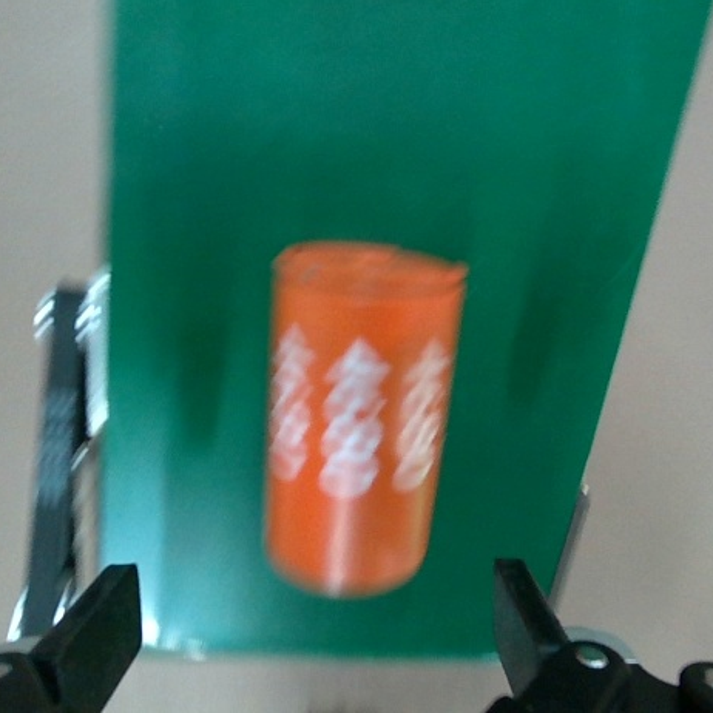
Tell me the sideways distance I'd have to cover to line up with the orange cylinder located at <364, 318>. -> 0.012m to the right.
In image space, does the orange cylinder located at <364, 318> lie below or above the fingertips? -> Above.
